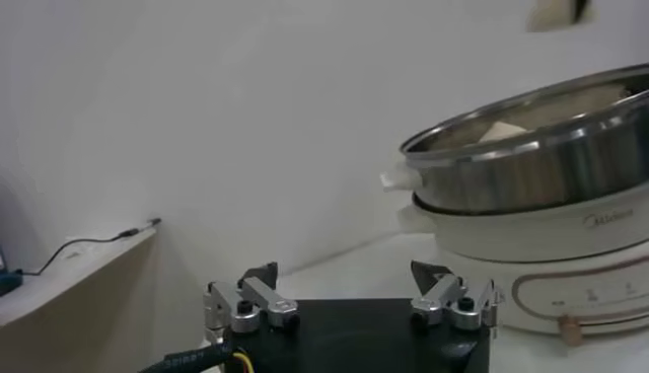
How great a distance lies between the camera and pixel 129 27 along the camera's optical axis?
65.2 centimetres

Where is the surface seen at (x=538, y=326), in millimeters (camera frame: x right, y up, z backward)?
(215, -135, -332)

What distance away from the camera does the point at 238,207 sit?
0.743m

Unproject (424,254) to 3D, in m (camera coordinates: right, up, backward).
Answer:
(0.188, -0.119, -0.630)

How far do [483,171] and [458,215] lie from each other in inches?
2.06

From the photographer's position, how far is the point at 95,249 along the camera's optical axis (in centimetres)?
65.7

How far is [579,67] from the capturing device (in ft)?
2.250

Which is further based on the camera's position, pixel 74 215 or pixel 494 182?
pixel 74 215

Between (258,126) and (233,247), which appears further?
(233,247)

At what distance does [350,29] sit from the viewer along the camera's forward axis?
660 mm

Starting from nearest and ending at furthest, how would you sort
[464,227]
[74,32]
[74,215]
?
[464,227] → [74,32] → [74,215]

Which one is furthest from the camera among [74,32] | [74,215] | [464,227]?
[74,215]

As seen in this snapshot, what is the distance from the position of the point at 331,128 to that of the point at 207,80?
0.885 feet

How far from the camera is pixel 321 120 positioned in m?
0.702

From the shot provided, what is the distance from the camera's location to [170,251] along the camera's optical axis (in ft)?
2.502

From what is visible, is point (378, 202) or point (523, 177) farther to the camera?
point (378, 202)

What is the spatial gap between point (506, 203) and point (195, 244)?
0.657 m

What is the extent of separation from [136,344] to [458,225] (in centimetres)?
83.3

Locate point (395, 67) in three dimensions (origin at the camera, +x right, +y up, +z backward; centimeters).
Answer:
(14.5, 25.3, -68.0)

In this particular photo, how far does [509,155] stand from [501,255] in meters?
0.102

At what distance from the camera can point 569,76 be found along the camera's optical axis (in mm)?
689

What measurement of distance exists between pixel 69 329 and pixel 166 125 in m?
0.558

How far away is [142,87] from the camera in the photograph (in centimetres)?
67.8
